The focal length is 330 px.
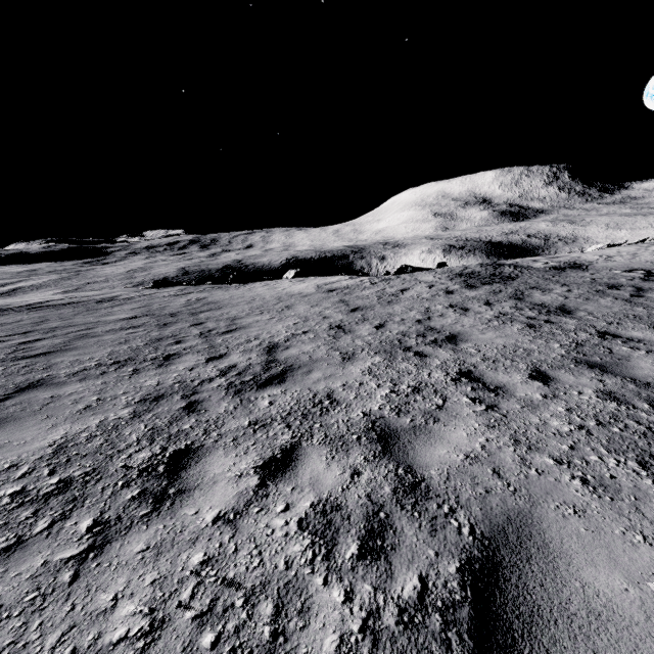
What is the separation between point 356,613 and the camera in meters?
1.80

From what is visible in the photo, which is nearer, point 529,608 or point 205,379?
point 529,608

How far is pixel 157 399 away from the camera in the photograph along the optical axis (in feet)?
15.8

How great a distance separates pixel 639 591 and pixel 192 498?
3043 millimetres

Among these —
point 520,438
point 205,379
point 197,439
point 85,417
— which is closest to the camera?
point 520,438

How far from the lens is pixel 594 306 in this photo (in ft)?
29.7

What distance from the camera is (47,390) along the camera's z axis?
519 cm

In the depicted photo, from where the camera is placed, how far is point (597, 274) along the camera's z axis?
44.6 feet

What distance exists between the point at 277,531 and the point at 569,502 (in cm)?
224

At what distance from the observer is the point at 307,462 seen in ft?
10.4

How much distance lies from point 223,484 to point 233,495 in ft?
0.62

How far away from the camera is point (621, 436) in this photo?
11.0 ft

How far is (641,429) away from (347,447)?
10.2 feet

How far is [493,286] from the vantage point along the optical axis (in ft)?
42.5

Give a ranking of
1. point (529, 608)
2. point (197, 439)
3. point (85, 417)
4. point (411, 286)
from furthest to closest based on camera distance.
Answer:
point (411, 286) → point (85, 417) → point (197, 439) → point (529, 608)

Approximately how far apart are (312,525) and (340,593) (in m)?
0.54

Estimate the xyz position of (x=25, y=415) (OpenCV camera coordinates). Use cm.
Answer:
(-404, 118, 437)

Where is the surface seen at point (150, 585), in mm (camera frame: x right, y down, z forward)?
(-1090, 1595, 2021)

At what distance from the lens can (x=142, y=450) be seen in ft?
11.6

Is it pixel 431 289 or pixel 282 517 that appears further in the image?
pixel 431 289

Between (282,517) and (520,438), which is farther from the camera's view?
(520,438)

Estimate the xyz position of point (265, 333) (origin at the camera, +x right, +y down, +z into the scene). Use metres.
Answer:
(-1.61, 0.17, 8.54)

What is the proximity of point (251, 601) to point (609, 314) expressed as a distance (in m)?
9.96
